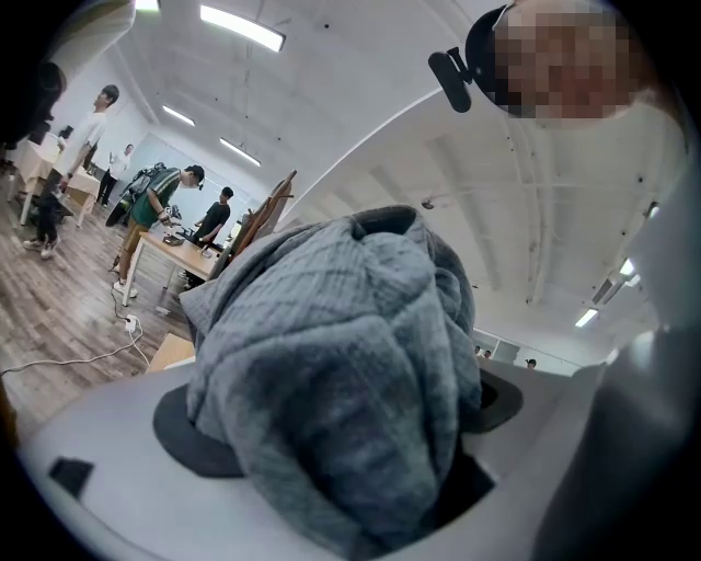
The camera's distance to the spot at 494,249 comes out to 296 centimeters.
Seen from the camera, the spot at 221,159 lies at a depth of 333 centimeters.
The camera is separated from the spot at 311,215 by 575 centimeters.
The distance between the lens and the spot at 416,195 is 303 centimeters.
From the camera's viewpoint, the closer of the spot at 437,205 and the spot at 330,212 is the spot at 437,205.
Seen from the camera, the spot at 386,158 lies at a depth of 102 centimeters.
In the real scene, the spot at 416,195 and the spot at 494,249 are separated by 213 centimeters, point to point.
